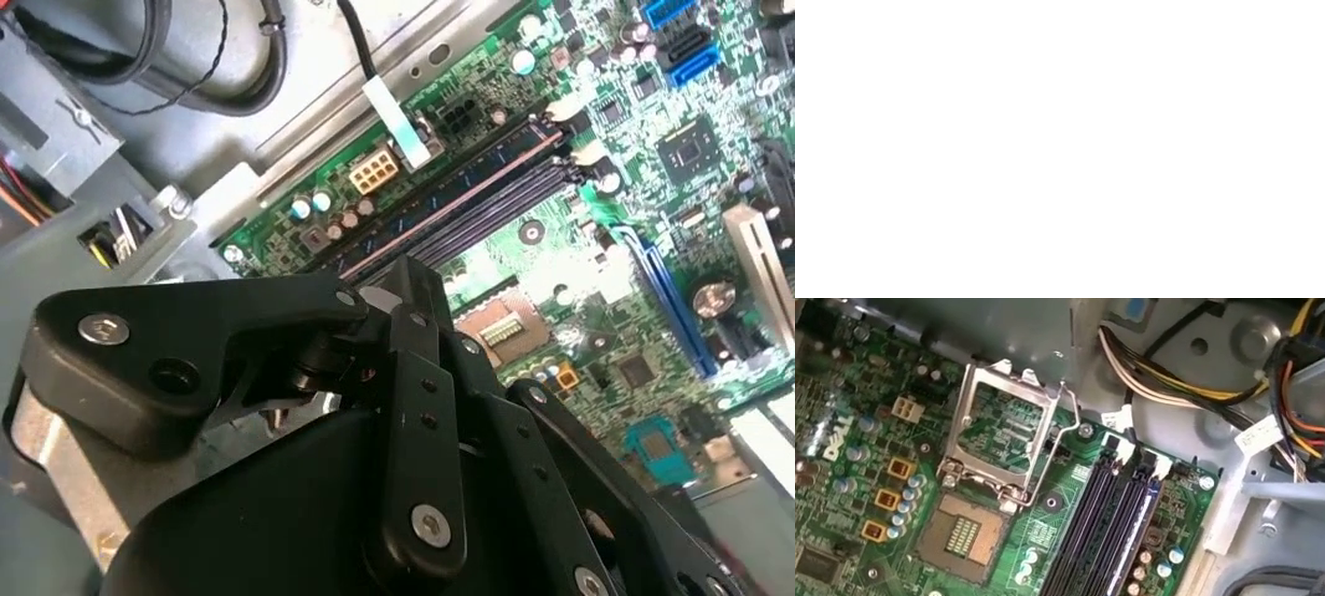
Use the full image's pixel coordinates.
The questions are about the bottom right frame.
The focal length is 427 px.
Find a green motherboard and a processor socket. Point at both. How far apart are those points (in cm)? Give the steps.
Green motherboard: pixel (868, 472), depth ≈ 22.9 cm
Processor socket: pixel (970, 540), depth ≈ 23.2 cm
Difference in the image plane ≈ 6.6 cm
Depth difference = 23.2 - 22.9 = 0.3 cm
Total distance = √(difference in the image plane² + depth difference²) = √(6.6² + 0.3²) = 6.6 cm
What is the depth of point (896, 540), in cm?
23.2
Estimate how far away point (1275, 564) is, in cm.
25.0
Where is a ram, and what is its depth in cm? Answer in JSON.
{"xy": [1128, 536], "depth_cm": 22.8}
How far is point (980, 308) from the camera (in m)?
0.15
